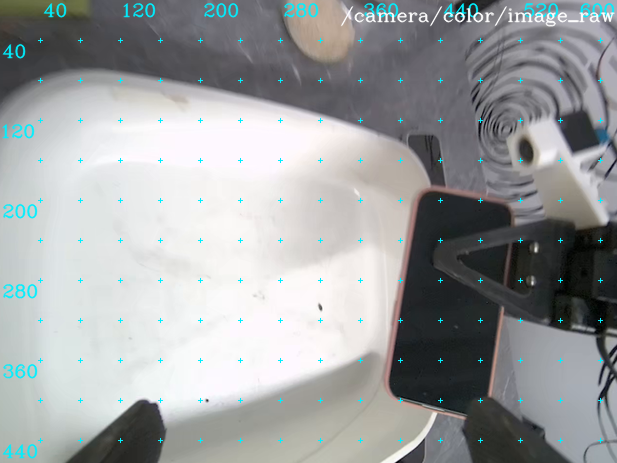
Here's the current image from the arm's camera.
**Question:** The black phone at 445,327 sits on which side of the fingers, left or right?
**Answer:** right

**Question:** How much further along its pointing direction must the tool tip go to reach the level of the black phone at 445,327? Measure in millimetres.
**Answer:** 122

